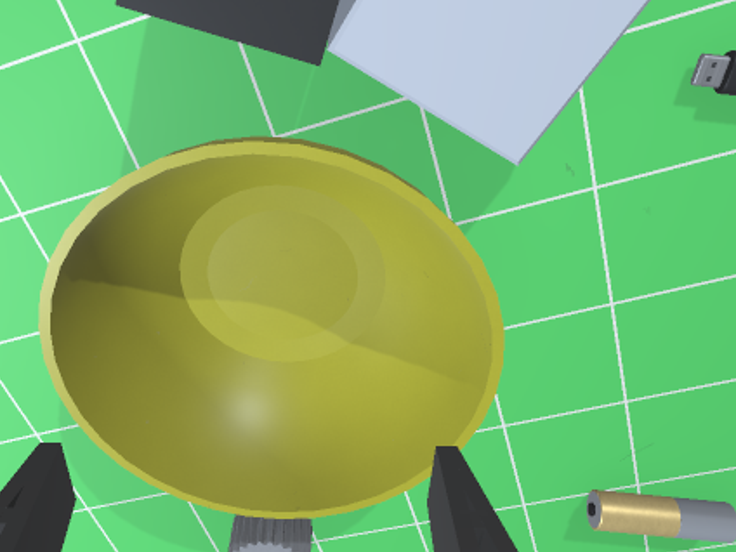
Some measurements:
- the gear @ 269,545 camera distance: 26.0 centimeters
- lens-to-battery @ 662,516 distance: 26.6 centimeters
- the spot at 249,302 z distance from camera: 22.4 centimeters
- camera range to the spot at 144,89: 19.2 centimeters
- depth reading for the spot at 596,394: 25.2 centimeters
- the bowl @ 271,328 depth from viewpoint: 23.0 centimeters
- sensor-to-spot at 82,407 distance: 19.3 centimeters
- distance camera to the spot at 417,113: 19.8 centimeters
